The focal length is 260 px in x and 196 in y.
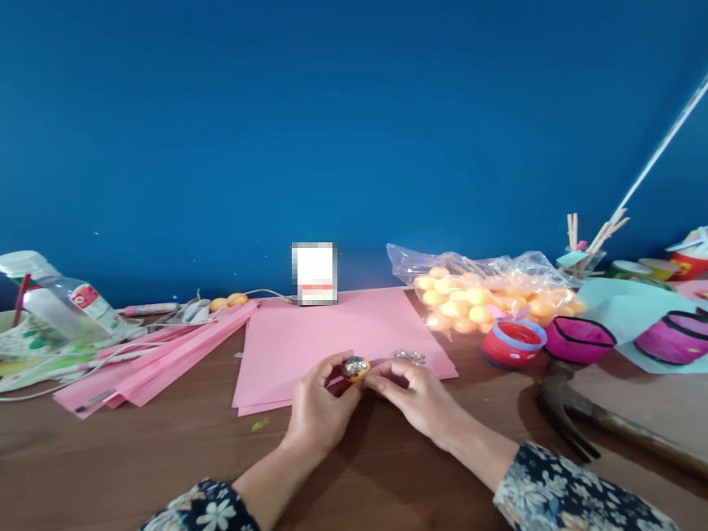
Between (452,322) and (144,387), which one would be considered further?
(452,322)

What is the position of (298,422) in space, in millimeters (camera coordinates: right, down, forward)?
(-58, 214, 269)

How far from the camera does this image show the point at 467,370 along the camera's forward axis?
0.386 meters

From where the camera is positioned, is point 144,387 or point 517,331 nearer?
point 144,387

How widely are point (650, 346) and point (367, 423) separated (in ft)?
1.470

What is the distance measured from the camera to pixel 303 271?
0.463 metres

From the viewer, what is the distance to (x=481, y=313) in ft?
1.417

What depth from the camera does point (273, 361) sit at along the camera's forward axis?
0.380 metres

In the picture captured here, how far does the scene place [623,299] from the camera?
0.486 metres

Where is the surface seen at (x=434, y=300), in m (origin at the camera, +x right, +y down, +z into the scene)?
(0.152, 0.087, 0.494)

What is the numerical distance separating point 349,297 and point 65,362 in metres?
0.468

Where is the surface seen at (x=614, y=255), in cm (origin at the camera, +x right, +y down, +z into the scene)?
(60.0, -3.2, 61.4)

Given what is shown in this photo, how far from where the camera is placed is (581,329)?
42.0cm

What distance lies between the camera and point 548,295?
0.452 metres

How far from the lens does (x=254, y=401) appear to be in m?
0.327

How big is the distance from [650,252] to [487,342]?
1.873ft

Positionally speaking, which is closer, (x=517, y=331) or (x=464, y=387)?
(x=464, y=387)

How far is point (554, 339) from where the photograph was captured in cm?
39.2

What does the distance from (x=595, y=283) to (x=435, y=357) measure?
1.428ft

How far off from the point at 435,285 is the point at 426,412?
273 millimetres

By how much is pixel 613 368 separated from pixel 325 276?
475mm
